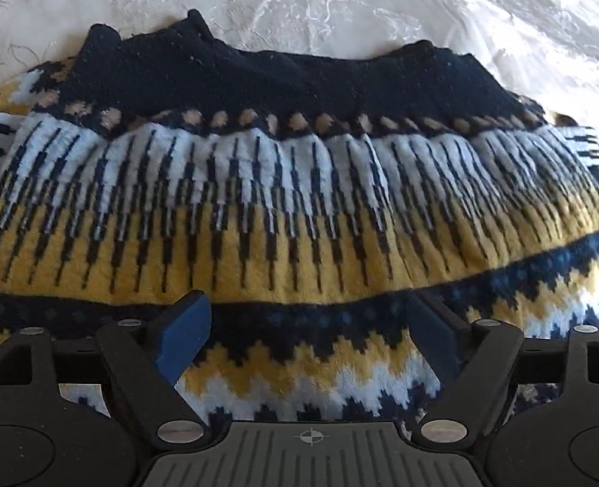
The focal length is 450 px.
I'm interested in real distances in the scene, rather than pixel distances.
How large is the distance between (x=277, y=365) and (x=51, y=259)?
0.099 m

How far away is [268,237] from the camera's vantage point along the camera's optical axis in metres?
0.188

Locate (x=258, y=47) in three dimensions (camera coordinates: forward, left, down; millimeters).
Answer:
(262, 27, -123)

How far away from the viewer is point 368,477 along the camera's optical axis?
0.055 m

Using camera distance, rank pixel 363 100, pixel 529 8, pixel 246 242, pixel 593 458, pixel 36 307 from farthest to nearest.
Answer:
pixel 529 8 → pixel 363 100 → pixel 246 242 → pixel 36 307 → pixel 593 458

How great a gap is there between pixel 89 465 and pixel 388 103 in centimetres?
24.3

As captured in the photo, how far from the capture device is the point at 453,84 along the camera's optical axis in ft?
0.899

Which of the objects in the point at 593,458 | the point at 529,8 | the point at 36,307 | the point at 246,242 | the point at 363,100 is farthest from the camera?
the point at 529,8

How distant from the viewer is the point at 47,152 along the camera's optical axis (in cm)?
17.7

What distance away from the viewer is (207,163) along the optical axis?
19.8 centimetres

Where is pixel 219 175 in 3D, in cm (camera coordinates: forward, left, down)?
(19.5, 3.6, -3.0)

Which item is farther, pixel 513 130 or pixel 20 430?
pixel 513 130

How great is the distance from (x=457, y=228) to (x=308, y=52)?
144 millimetres

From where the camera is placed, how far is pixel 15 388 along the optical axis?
0.219 ft

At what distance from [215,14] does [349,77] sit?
99mm

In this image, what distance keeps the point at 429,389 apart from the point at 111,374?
0.134 metres

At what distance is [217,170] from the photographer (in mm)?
197

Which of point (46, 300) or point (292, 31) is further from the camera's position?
point (292, 31)

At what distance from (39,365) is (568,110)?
14.87 inches

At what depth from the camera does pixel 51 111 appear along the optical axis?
183 millimetres

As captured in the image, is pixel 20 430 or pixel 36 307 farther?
pixel 36 307

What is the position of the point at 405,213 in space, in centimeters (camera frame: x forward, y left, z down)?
(21.3, -5.1, -1.4)

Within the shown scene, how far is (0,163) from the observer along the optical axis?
6.93 inches
